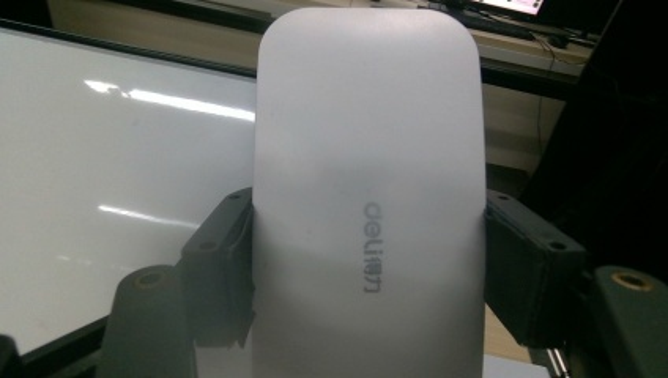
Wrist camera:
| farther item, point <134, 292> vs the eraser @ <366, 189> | the eraser @ <366, 189> |
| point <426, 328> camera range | 8 centimeters |
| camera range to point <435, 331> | 8 centimeters |
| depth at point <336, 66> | 9 centimeters |
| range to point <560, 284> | 7 centimeters |
